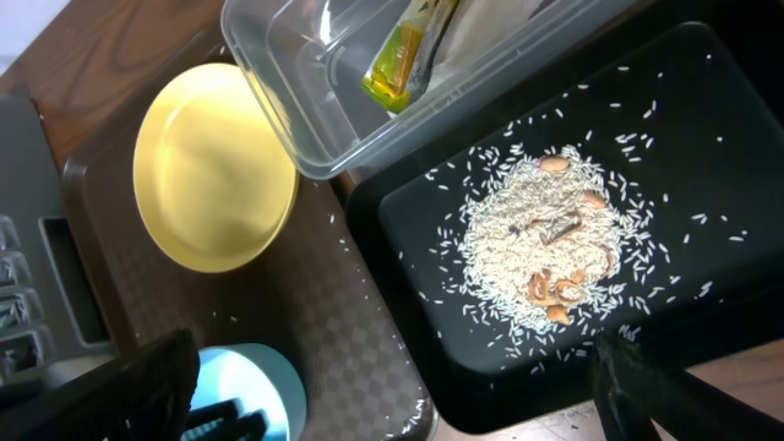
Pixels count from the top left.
Operator: Toward which side of the picture must the brown serving tray at x=298, y=304 be pushed to come into line with the gripper?
Robot: Right.
Operator: As seen in the picture, which way should the gripper move horizontally to make room between itself and the black tray at x=717, y=177?
Robot: Left.
Operator: If someone slid the brown serving tray at x=298, y=304 over to the black tray at x=717, y=177, would it travel up or down in the frame?
Robot: Up.
Operator: Horizontally, relative to the yellow plate at x=216, y=178, is the black tray at x=717, y=177 left or right in the picture?
Robot: Right.
